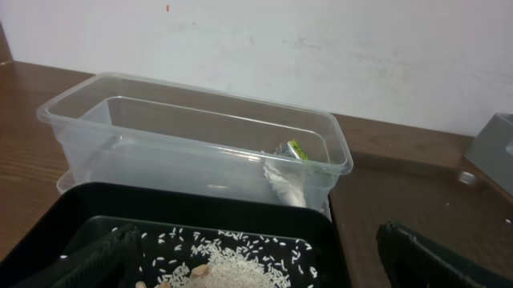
Ignoring sideways offset, the black tray at (x=98, y=206) is ahead of the fingertips along the gripper's pointing direction by 141 mm.
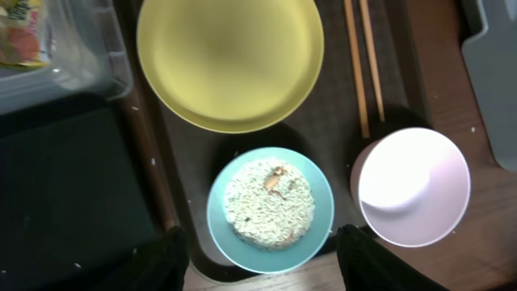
Ignoring sideways offset, the light blue bowl at (x=264, y=262) is ahead of the fingertips along the gripper's pointing direction by 113 mm.
